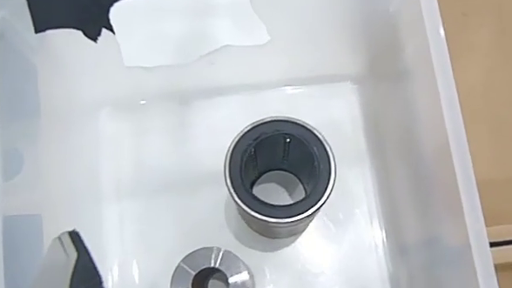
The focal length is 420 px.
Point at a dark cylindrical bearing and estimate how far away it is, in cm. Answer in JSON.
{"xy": [283, 150], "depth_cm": 21.9}
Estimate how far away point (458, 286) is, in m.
0.180
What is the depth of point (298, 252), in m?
0.254
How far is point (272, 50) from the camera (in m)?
0.238
